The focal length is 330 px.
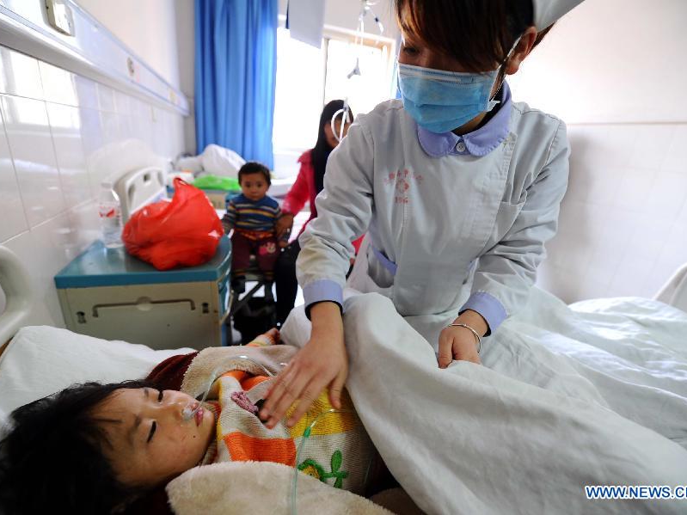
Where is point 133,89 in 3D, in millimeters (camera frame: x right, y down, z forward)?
(-1155, -922, 1772)

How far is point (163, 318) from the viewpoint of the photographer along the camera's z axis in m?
1.25

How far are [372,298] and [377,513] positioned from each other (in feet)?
1.34

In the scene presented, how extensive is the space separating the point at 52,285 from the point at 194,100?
3.32 metres

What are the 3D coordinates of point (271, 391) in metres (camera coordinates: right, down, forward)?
(-0.15, 0.27, 0.66)

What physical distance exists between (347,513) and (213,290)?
907 mm

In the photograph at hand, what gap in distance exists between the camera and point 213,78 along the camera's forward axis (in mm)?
3669

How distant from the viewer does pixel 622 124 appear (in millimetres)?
2008

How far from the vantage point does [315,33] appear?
123 centimetres

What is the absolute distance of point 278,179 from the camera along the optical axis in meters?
3.81

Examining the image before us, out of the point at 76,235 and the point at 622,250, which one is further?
the point at 622,250

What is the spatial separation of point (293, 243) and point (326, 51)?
333 centimetres

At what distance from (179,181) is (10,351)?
2.65ft

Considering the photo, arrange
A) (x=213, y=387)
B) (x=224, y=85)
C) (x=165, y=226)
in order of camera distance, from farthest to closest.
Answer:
(x=224, y=85), (x=165, y=226), (x=213, y=387)

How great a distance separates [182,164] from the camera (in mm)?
3256

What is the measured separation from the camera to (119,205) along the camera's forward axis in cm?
138

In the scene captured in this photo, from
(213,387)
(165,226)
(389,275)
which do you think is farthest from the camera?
(165,226)

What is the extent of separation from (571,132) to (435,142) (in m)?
2.07

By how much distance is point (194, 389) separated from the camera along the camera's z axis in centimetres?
84

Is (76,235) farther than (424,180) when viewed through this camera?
Yes

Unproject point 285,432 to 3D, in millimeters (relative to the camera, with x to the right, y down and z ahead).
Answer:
(-124, 372, 698)

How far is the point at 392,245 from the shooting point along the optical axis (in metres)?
0.94

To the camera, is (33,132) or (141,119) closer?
(33,132)
